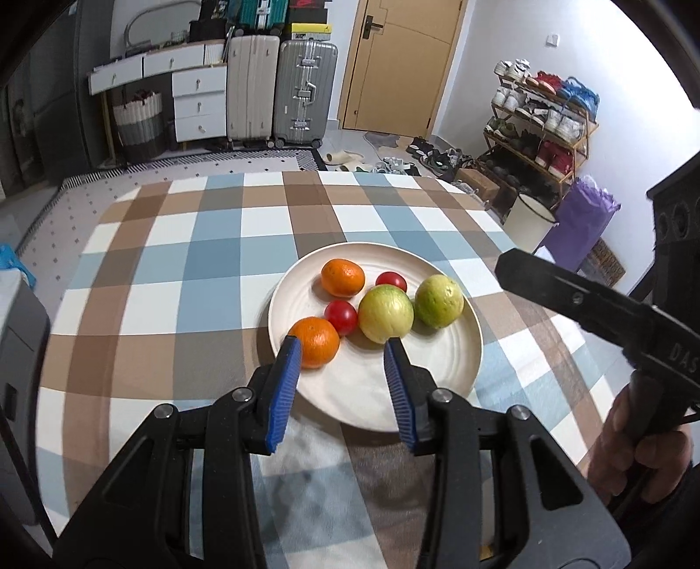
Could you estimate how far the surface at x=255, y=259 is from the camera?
11.4 inches.
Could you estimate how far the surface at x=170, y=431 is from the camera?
2.2 inches.
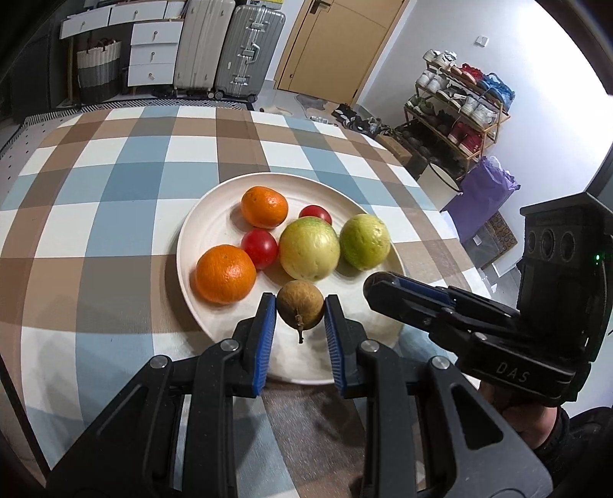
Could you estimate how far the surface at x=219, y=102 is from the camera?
53.1 inches.
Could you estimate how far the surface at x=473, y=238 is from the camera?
47.5 inches.
